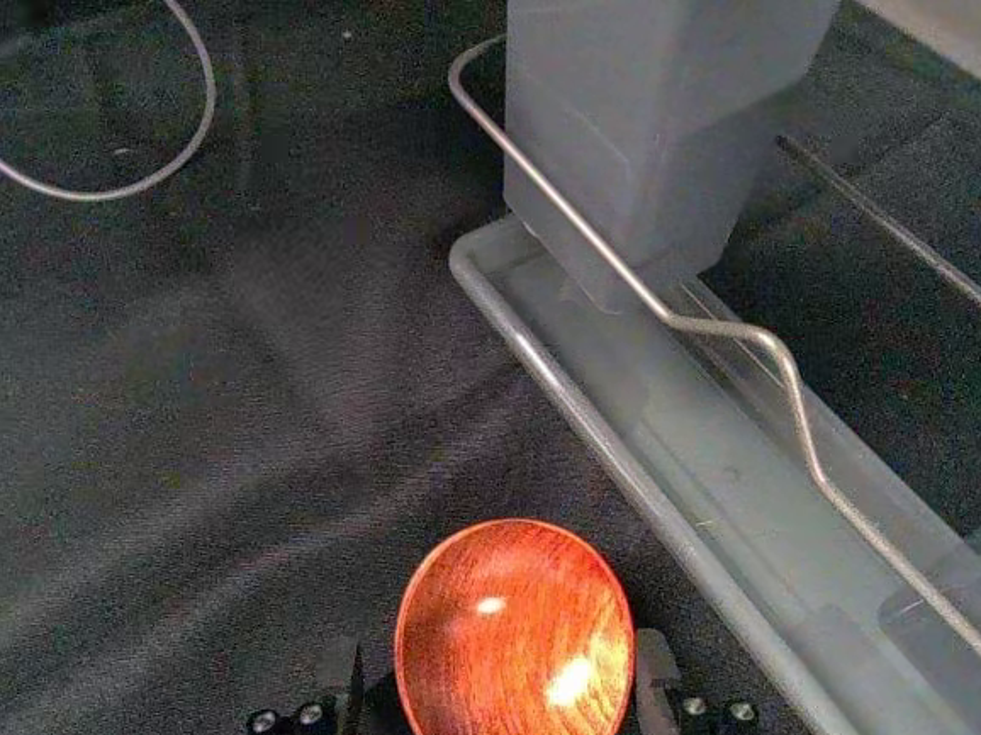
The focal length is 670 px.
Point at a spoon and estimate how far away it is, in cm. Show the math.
Position in the image: (513, 632)
Edge pixels: (396, 656), (632, 656)
Span in the image = 632 - 396 = 236 px
Physical span ≈ 6.2 cm
Depth = focal length × physical span / span in the image = 670 × 6.2 / 236 = 17.6 cm
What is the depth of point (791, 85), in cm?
14.3
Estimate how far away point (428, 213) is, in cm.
26.7
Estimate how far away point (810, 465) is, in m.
0.124
